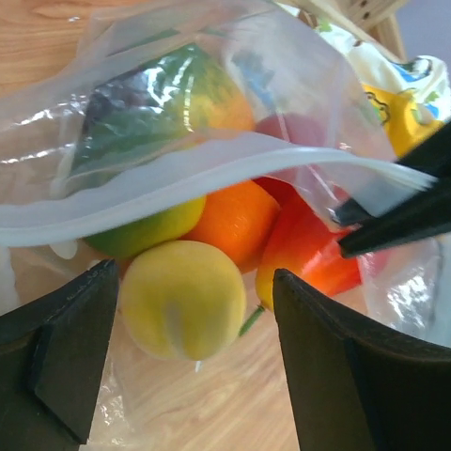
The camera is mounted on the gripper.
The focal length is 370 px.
**Question:** Could you estimate how far the yellow-green fruit seen at <181, 288> is from the fingertips of the gripper? Answer in a sentence.
**Answer:** The separation between the fingertips and the yellow-green fruit seen at <181, 288> measures 1.4cm.

